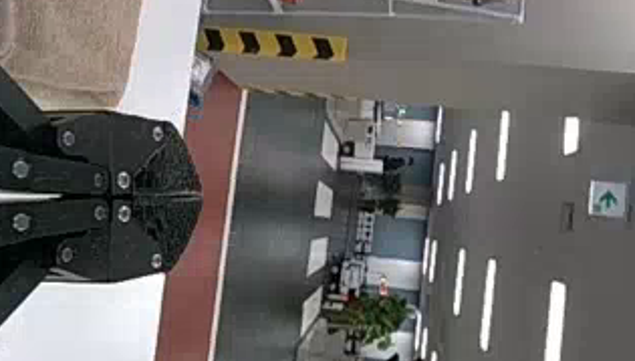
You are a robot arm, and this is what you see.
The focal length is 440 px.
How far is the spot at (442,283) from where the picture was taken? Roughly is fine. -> about 10.0 metres
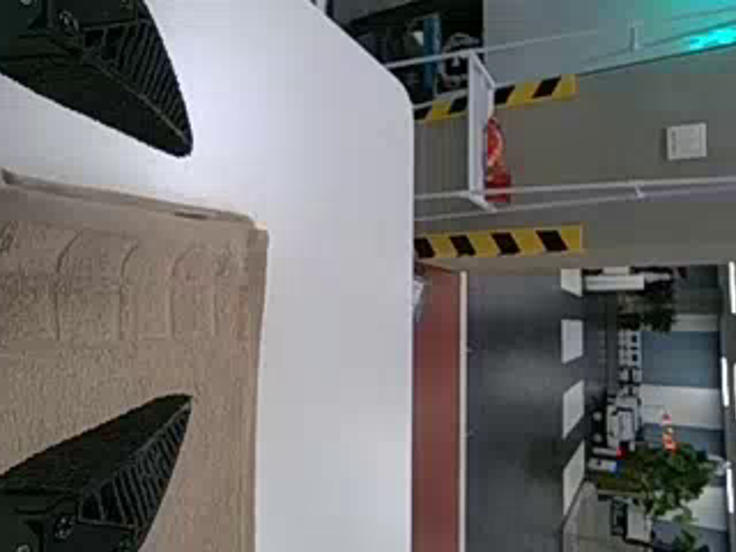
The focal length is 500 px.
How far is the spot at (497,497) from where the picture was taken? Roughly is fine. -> about 3.7 metres
